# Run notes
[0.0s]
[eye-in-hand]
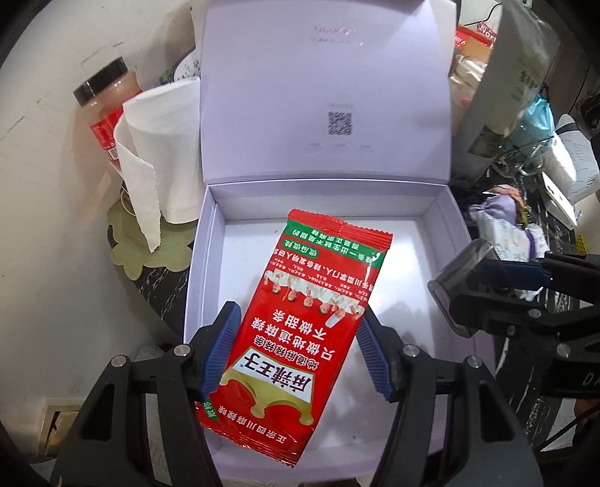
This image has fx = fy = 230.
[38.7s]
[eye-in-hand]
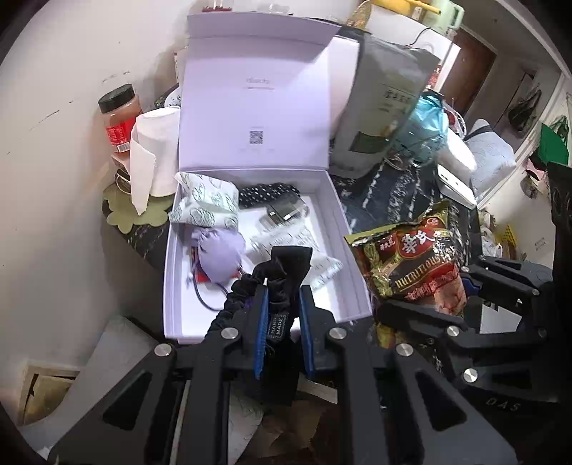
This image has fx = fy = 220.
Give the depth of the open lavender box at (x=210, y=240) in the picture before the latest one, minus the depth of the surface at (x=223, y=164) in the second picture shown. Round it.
-13cm
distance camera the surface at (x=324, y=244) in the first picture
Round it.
Approx. 10cm
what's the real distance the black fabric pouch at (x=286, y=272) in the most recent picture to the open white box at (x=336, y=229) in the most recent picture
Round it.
Approx. 24cm
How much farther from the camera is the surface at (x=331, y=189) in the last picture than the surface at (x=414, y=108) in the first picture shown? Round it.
18cm
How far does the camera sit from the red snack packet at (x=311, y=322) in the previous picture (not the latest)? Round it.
Approx. 9cm
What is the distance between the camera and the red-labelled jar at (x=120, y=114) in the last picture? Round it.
Approx. 25cm
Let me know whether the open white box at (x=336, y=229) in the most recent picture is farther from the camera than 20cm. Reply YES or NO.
YES
